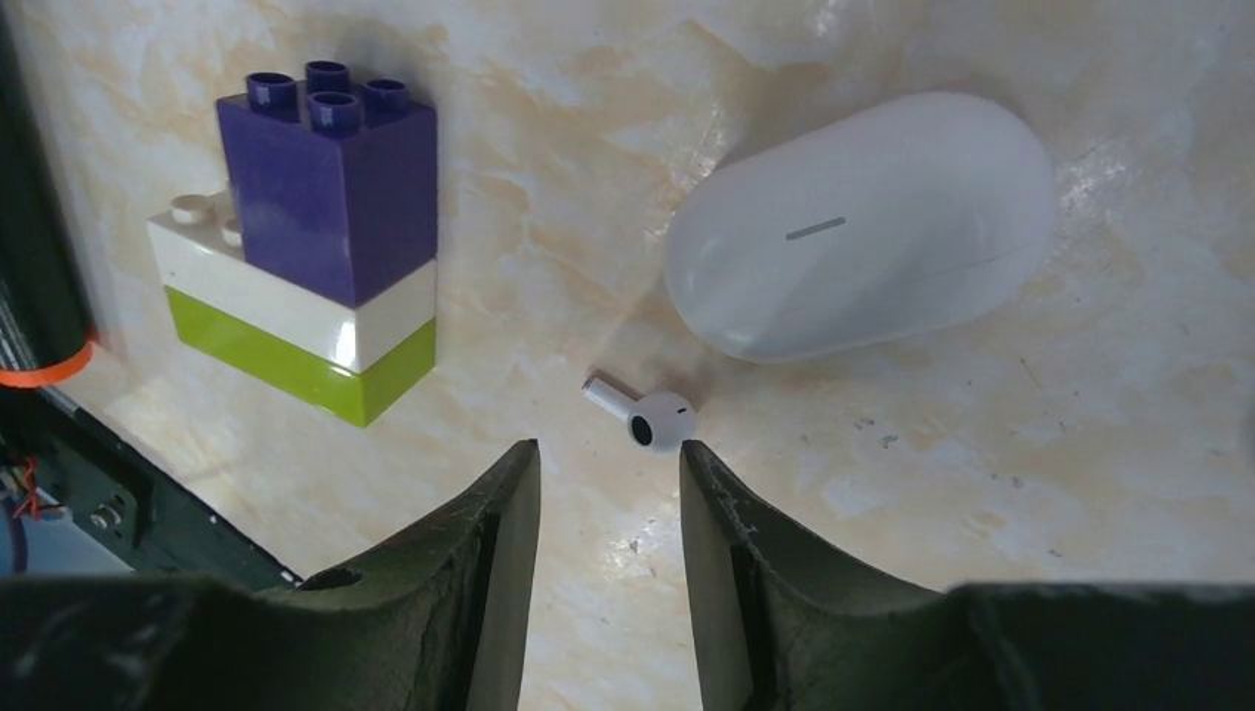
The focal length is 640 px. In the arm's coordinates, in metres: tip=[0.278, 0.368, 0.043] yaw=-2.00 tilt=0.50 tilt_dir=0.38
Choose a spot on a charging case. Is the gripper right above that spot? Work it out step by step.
Charging case: at (865, 236)
Where the gripper would land: (627, 423)
Error right in the image ≈ 0.045 m
Error up in the image ≈ 0.059 m
Image right, in the arm's axes = (cos(yaw), sin(yaw)) = (cos(-2.00), sin(-2.00)) = (-0.416, -0.909)
Image up, in the arm's axes = (-sin(yaw), cos(yaw)) = (0.909, -0.416)
Move = error right × image right + error up × image up = 0.045 × (-0.416, -0.909) + 0.059 × (0.909, -0.416) = (0.035, -0.065) m
Target = tip + move = (0.278, 0.368) + (0.035, -0.065) = (0.313, 0.303) m
Distance to move = √(0.035² + (-0.065)²) = 0.074 m
Lined up (within 0.02 m)? 0.074 ≥ 0.02, so no
